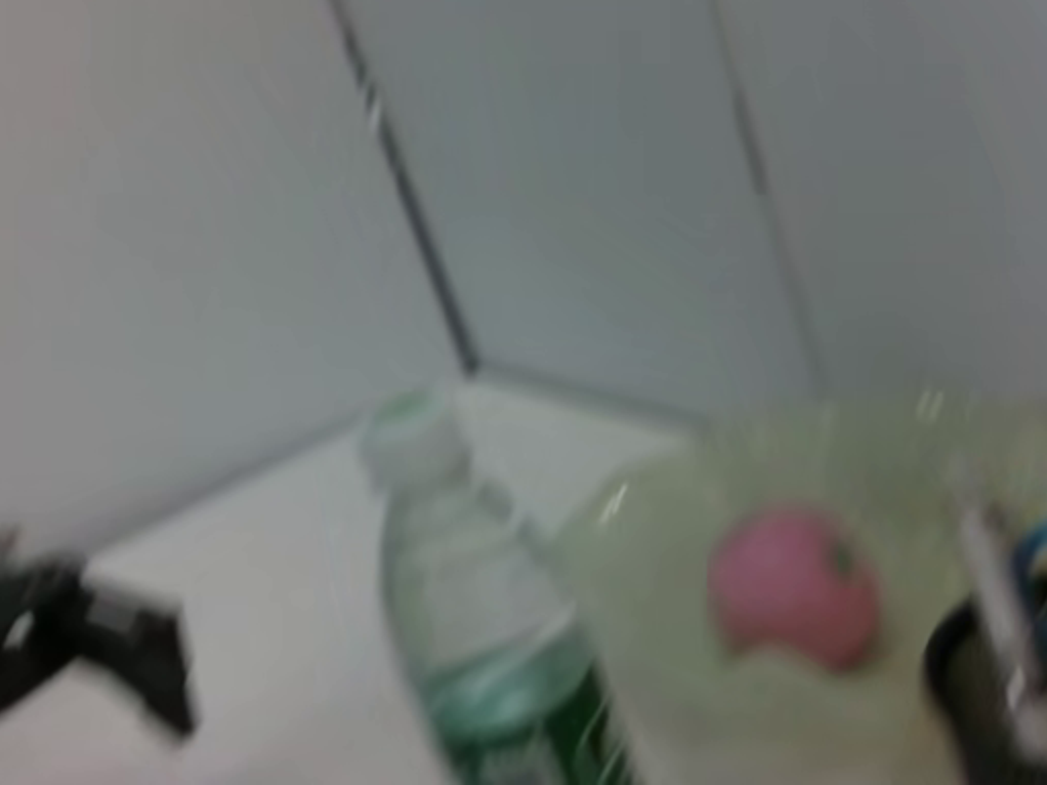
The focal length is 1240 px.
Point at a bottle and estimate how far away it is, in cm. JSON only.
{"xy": [486, 644], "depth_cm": 36.6}
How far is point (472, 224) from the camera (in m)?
0.88
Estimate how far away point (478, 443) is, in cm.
83.4
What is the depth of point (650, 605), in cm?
52.9
